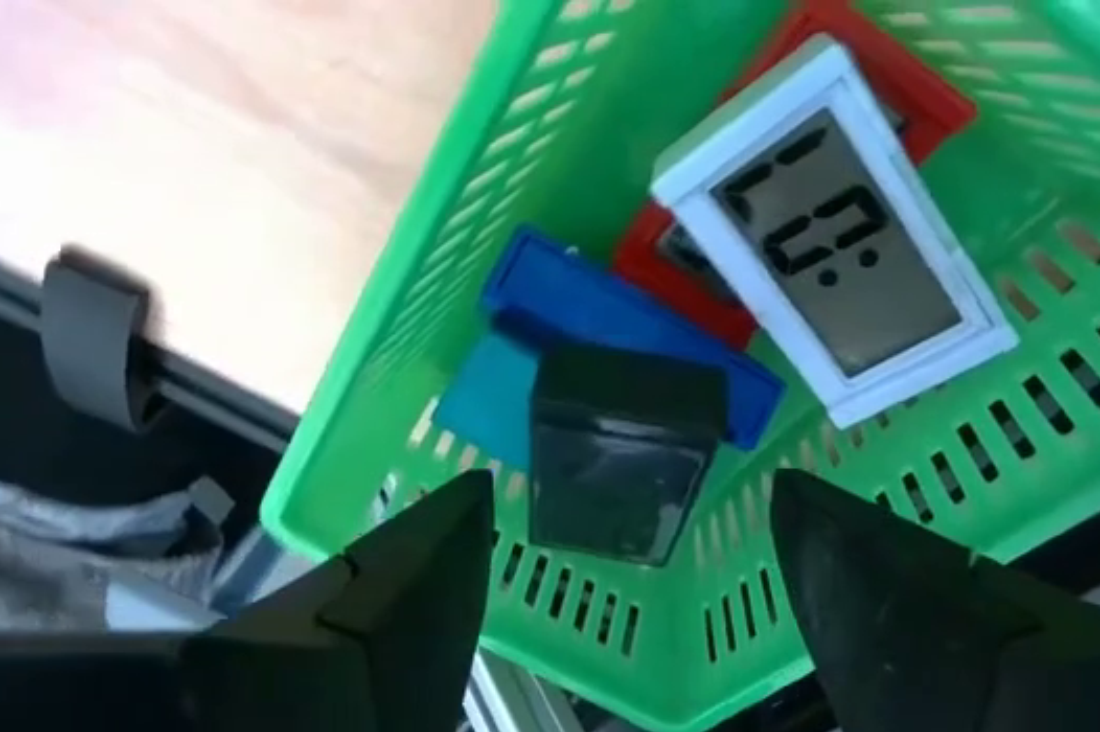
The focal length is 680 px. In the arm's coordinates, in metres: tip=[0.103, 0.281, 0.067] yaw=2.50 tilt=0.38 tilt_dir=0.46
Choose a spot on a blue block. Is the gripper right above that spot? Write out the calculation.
Blue block: pixel (551, 300)
Spot straight below the gripper: (648, 395)
Error right in the image ≈ -0.021 m
Error up in the image ≈ 0.011 m
Image right, in the arm's axes = (cos(yaw), sin(yaw)) = (cos(2.50), sin(2.50)) = (-0.801, 0.598)
Image up, in the arm's axes = (-sin(yaw), cos(yaw)) = (-0.598, -0.801)
Move = error right × image right + error up × image up = -0.021 × (-0.801, 0.598) + 0.011 × (-0.598, -0.801) = (0.010, -0.021) m
Goal = tip + move = (0.103, 0.281) + (0.010, -0.021) = (0.113, 0.260) m
Length of the move = √(0.010² + (-0.021)²) = 0.023 m
Lined up (within 0.02 m)? 0.023 ≥ 0.02, so no
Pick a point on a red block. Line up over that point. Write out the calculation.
Red block: pixel (931, 107)
Spot straight below the gripper: (648, 395)
Error right in the image ≈ 0.044 m
Error up in the image ≈ 0.045 m
Image right, in the arm's axes = (cos(yaw), sin(yaw)) = (cos(2.50), sin(2.50)) = (-0.801, 0.598)
Image up, in the arm's axes = (-sin(yaw), cos(yaw)) = (-0.598, -0.801)
Move = error right × image right + error up × image up = 0.044 × (-0.801, 0.598) + 0.045 × (-0.598, -0.801) = (-0.062, -0.010) m
Goal = tip + move = (0.103, 0.281) + (-0.062, -0.010) = (0.041, 0.271) m
Length of the move = √((-0.062)² + (-0.010)²) = 0.063 m
Lined up before the move (within 0.02 m)? 0.063 ≥ 0.02, so no
